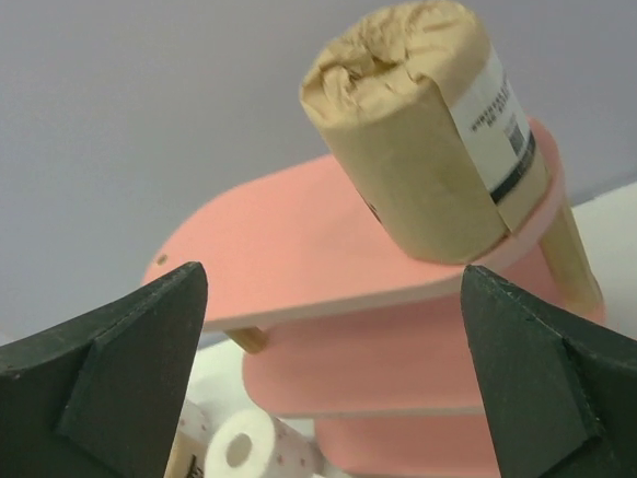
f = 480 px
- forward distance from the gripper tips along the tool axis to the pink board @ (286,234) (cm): 16.4
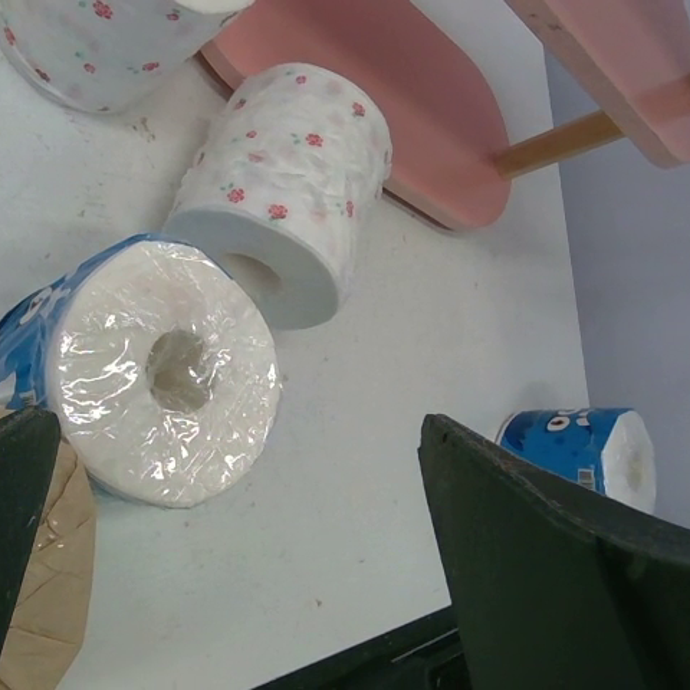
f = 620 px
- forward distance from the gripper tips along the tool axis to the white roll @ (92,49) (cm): 22.8
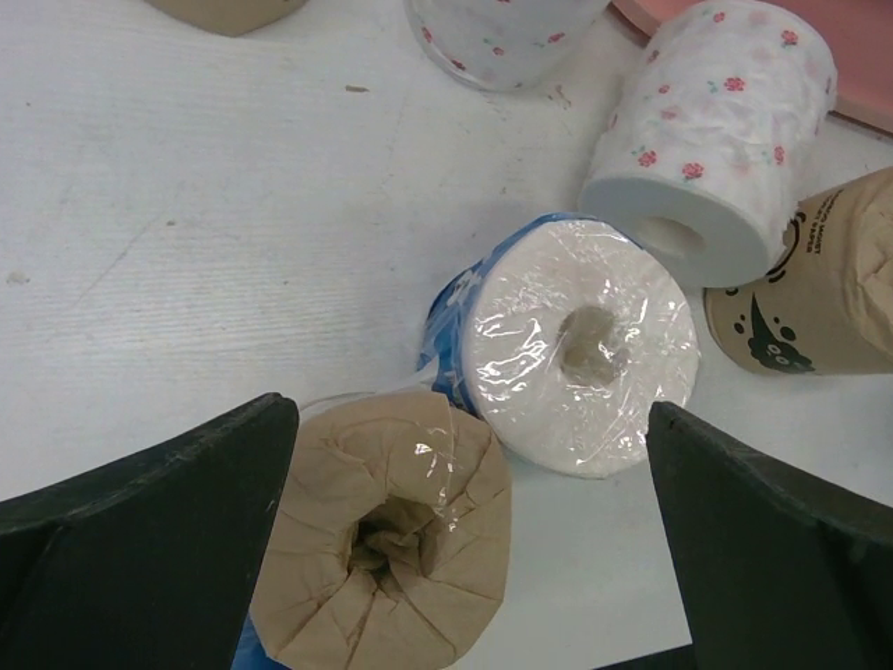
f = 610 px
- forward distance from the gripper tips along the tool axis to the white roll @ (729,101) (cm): 19.3
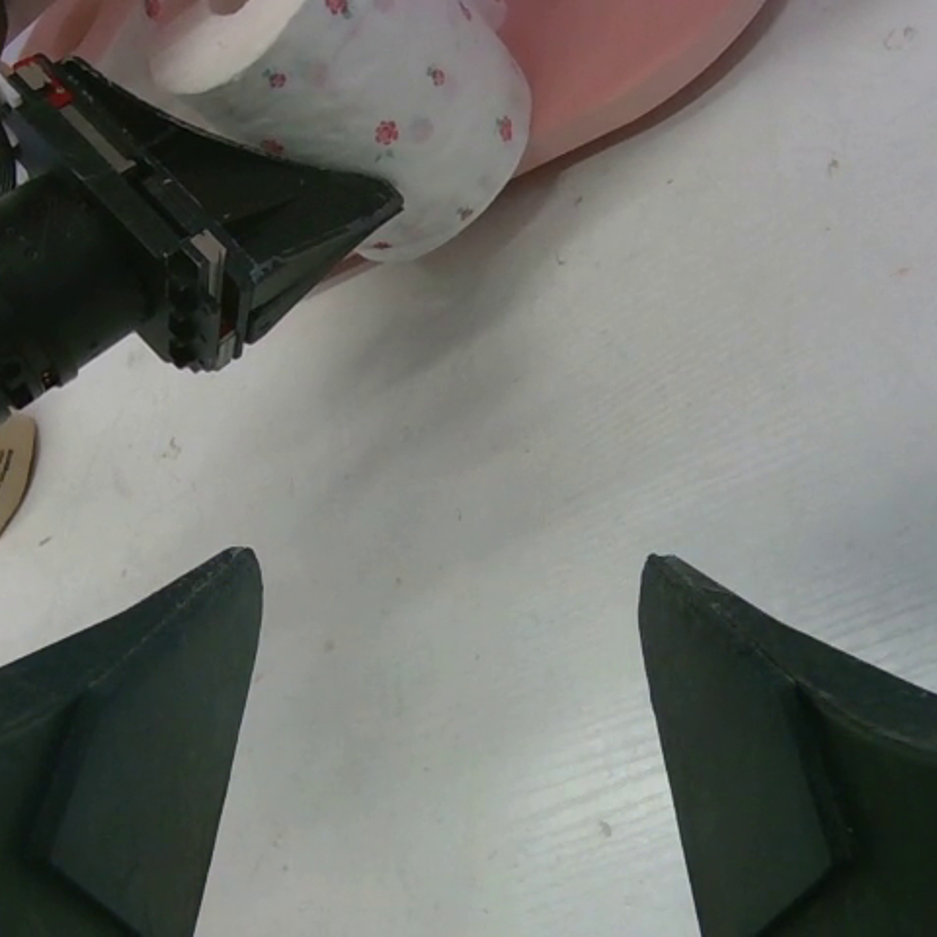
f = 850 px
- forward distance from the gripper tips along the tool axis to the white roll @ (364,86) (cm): 21.3
